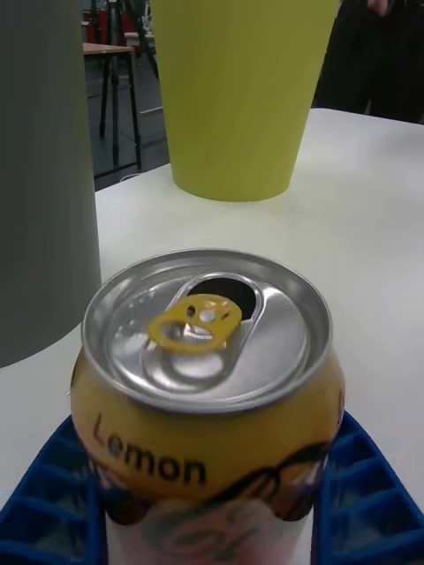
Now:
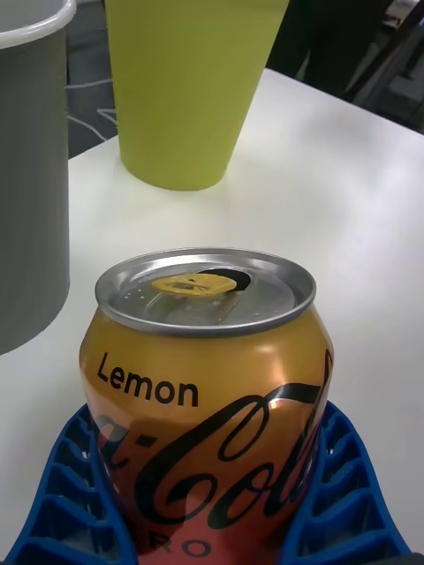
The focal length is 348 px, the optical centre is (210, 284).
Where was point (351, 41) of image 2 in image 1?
[413, 87]
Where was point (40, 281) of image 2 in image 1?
[46, 260]
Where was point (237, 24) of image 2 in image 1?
out of view
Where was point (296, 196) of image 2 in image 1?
[377, 203]
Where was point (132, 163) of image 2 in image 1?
[182, 178]
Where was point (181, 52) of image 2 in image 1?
[227, 25]
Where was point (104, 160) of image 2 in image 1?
[155, 181]
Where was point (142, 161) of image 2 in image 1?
[193, 171]
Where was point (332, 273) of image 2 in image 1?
out of view
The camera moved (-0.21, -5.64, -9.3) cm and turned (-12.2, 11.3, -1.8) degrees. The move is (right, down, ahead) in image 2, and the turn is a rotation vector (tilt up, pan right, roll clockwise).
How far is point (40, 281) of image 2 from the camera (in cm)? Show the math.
Match in image 1: (46, 260)
Lens distortion: small
Without the rotation = (46, 260) rotated by (12.2, -11.3, 1.8) degrees = (-56, 167)
Parallax in y = 167 - 281 = -114 px
Pixels from centre = 167 - 284 = -117 px
Depth = (focal length * move down - pixels from centre * move ahead) / parallax = (348 * (-5.64) - (-117) * (-9.3)) / (-114) = (-1962.72 - 1088.1) / (-114) = -3050.82 / (-114) = 26.8 cm
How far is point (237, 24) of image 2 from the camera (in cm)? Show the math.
Match in image 1: out of view, so can't triangulate
Depth by eye ~ 32.3 cm
